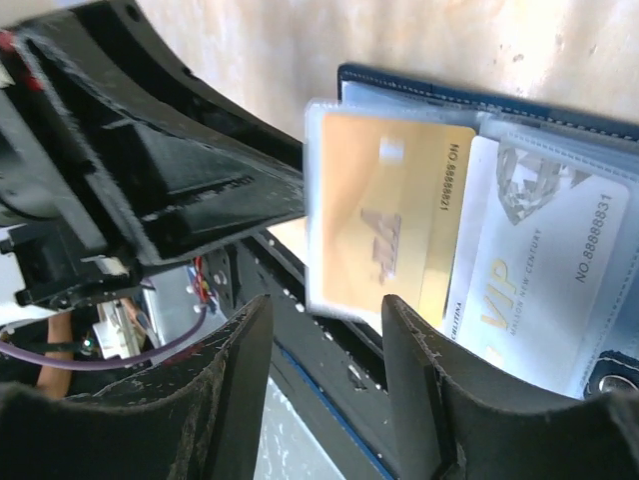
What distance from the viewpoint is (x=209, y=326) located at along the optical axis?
536 mm

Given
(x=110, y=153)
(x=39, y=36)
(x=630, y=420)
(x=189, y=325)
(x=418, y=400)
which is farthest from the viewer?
(x=189, y=325)

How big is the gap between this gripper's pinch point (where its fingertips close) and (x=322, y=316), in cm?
14.7

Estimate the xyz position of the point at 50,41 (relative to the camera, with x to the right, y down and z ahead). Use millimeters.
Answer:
(-87, -65, 144)

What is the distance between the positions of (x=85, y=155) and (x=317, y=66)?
0.112m

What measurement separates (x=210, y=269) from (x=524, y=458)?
1.349ft

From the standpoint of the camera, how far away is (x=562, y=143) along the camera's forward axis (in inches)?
4.43

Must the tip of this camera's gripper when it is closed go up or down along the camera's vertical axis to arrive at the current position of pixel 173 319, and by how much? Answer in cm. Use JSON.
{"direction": "down", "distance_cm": 11.1}

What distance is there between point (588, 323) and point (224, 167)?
13.9 centimetres

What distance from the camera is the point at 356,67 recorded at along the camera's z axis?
186 millimetres

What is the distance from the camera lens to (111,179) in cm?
16.8

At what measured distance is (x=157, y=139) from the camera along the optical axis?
0.564 ft

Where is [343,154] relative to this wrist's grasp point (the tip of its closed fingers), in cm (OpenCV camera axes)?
(0.7, -5.4, 1.5)

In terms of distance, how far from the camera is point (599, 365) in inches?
4.30

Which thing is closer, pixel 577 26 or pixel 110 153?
pixel 577 26

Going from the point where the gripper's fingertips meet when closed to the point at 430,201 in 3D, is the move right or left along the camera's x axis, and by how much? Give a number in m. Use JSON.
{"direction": "right", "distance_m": 0.038}

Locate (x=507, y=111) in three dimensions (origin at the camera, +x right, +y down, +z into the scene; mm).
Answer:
(60, -41, 135)

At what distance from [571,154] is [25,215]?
0.707 feet

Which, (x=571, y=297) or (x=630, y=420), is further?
(x=571, y=297)

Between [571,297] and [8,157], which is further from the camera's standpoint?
[8,157]

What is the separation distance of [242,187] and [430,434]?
5.14 inches

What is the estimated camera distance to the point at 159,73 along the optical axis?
0.599 ft

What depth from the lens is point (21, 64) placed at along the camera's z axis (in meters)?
0.152

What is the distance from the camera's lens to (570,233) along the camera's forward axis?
0.362 ft

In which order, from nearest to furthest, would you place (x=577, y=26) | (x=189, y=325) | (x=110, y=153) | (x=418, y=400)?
(x=418, y=400)
(x=577, y=26)
(x=110, y=153)
(x=189, y=325)

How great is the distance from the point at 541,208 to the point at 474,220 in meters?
0.030

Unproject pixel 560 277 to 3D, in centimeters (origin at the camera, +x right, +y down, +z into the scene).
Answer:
(6.7, 1.0, 11.7)
